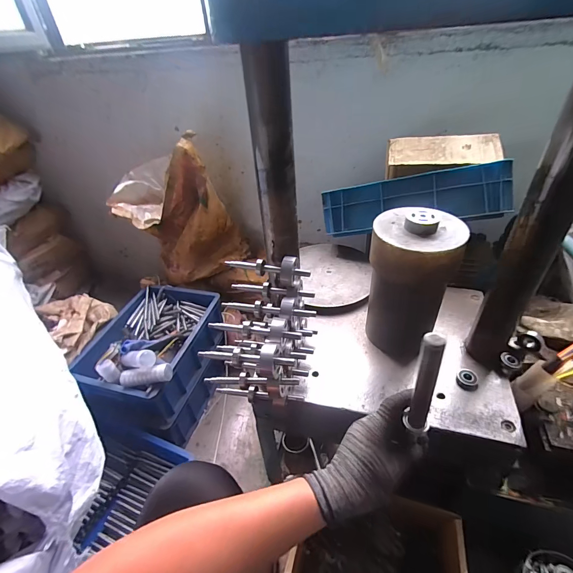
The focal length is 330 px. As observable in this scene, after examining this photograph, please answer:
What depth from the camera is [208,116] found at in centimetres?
112.1

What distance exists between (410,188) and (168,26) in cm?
151.3

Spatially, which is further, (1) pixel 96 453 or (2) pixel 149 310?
(2) pixel 149 310

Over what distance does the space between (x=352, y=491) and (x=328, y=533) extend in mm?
518

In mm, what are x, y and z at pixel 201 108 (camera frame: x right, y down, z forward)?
(-291, -607, 1117)

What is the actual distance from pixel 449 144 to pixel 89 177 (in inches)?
56.81

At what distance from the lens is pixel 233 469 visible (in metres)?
0.936

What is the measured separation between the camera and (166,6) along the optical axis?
150.5 cm

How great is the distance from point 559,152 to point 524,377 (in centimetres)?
42.5

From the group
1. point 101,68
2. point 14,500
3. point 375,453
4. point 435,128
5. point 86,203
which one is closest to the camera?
point 375,453

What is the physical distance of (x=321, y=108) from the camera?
1.017 m

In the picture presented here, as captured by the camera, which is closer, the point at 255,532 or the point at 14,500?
the point at 255,532

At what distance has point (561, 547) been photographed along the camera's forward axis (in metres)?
0.674

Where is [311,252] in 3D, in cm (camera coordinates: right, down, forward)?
(7.2, -9.6, 93.0)

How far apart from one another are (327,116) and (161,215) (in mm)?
643

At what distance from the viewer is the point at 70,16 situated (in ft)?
4.079

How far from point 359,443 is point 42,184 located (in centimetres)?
160.0

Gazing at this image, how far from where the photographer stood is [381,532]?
746mm

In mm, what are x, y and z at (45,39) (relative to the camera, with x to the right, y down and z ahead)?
(-861, -883, 1169)

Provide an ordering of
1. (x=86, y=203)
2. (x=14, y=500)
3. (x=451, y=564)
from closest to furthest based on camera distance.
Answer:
(x=14, y=500)
(x=451, y=564)
(x=86, y=203)

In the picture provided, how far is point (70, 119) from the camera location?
1.262 meters

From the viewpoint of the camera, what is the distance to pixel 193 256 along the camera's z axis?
3.924 feet

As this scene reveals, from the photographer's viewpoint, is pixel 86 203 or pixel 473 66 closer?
pixel 473 66
